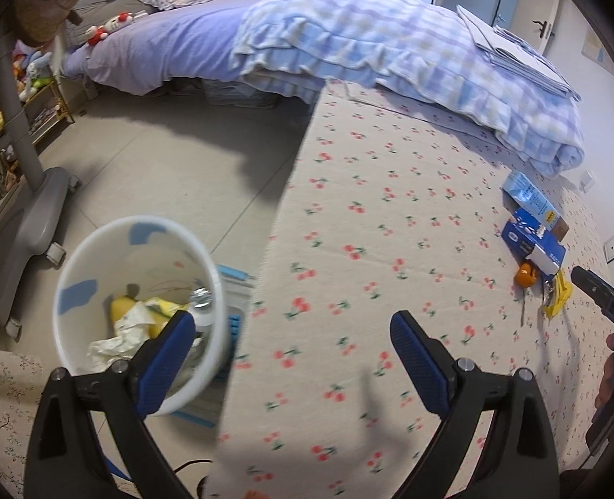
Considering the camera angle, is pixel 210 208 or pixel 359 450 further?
pixel 210 208

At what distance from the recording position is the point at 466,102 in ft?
0.877

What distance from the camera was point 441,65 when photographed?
0.833 feet

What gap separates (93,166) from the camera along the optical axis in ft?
2.064

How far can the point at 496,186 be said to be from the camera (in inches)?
10.78

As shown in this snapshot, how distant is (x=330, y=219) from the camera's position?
215mm

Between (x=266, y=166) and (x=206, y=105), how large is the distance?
0.446 m

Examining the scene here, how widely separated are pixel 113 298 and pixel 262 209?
0.413 meters

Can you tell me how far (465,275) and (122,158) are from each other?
0.969 meters

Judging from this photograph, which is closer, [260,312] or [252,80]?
[260,312]

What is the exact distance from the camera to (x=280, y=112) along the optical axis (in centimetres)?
79.2

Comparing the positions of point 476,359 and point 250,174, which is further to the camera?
point 250,174

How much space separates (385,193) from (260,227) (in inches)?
15.13

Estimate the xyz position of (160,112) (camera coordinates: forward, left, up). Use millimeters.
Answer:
(774, 593, 562)

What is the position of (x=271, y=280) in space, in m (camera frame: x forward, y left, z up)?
(0.184, 0.026, -0.023)

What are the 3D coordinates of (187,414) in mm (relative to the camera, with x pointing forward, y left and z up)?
(273, 171, -244)

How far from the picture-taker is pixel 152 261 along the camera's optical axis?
26.3 cm

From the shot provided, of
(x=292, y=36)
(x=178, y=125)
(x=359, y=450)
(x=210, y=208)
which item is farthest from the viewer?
(x=178, y=125)

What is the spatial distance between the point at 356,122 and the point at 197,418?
1.532 feet

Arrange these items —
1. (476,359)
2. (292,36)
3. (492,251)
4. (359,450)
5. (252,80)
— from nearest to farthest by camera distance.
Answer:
(359,450)
(476,359)
(492,251)
(292,36)
(252,80)

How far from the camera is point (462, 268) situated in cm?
20.6

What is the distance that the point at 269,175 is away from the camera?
648mm

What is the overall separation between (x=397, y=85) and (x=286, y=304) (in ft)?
1.156
